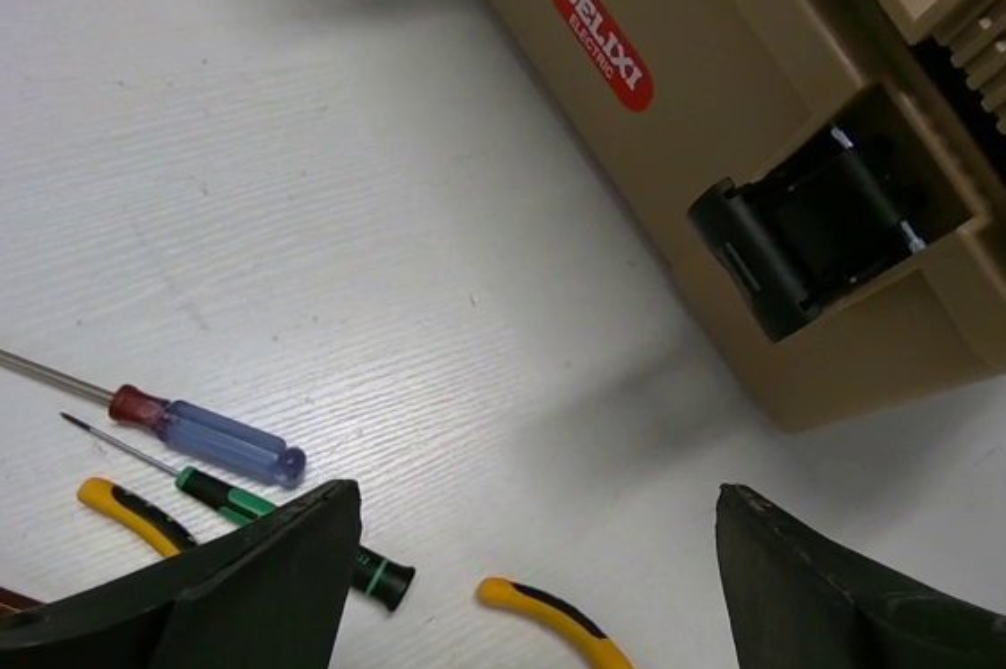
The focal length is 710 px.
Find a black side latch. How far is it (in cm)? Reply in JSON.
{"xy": [801, 235], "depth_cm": 20.7}
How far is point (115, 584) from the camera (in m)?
0.092
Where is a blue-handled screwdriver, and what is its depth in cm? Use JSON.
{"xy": [197, 431], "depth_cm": 27.2}
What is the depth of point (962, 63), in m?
0.184
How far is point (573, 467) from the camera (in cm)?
33.1
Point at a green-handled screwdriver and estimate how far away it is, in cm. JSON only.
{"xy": [383, 578], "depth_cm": 27.8}
